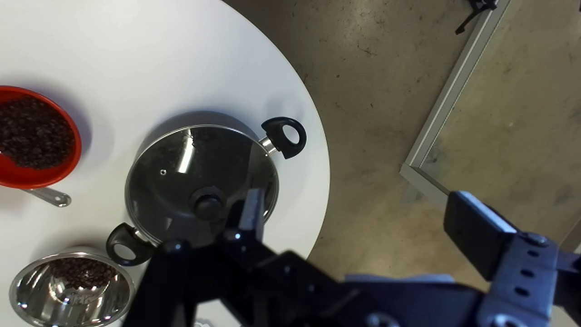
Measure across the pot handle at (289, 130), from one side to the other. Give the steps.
Actual size ≈ 5.7 cm
Edges: (272, 144), (300, 123)
Size in pixels = √((300 − 272)² + (144 − 123)²) = 35 px
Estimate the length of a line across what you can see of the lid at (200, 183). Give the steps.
Actual size ≈ 23.9 cm
Edges: (129, 213), (268, 155)
Size in pixels = √((268 − 129)² + (213 − 155)²) = 151 px
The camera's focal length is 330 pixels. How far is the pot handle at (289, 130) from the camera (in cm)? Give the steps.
Distance from the camera = focal length × actual size / size in pixels = 330 × 5.7 / 35 = 53.7 cm
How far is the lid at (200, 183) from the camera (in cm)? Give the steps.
Distance from the camera = focal length × actual size / size in pixels = 330 × 23.9 / 151 = 52.2 cm
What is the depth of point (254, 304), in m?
0.103
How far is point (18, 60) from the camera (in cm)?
48.8
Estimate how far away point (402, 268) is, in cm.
220.1
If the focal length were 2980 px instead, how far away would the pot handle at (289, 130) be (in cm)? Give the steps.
Distance from the camera = focal length × actual size / size in pixels = 2980 × 5.7 / 35 = 485.3 cm
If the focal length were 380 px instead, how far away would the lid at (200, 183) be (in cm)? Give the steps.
Distance from the camera = focal length × actual size / size in pixels = 380 × 23.9 / 151 = 60.1 cm
